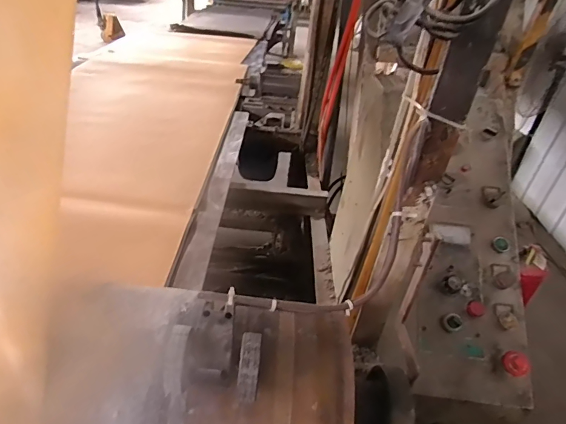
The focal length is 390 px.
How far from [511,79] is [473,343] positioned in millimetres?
1186

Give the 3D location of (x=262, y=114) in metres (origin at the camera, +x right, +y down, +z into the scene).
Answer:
(-0.120, -0.511, 2.134)

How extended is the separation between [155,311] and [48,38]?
308mm

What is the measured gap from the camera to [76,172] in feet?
3.760

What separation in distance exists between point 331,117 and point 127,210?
93.6cm

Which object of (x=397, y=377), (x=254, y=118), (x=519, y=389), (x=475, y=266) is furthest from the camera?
(x=254, y=118)

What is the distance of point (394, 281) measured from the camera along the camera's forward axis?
0.589 metres

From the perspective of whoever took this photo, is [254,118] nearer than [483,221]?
No

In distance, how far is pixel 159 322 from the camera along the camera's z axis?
43.1 centimetres

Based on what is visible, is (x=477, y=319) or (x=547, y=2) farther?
(x=547, y=2)

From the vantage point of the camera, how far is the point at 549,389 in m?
1.672

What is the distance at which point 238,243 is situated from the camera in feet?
7.267

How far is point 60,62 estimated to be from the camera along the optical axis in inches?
15.26

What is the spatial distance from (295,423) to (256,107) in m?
1.881

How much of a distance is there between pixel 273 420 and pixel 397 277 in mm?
288

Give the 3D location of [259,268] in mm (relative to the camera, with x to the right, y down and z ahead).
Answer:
(-109, 249, 1697)

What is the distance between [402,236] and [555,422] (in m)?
1.507

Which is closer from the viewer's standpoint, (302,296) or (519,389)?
(519,389)

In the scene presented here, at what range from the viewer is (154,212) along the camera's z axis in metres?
1.068

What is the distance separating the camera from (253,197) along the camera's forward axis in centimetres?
137.7

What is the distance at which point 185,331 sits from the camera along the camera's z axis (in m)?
0.366

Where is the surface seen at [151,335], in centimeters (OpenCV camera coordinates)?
(-14.7, 13.8, 41.8)

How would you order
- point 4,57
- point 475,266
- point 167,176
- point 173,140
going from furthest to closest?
point 173,140, point 167,176, point 475,266, point 4,57
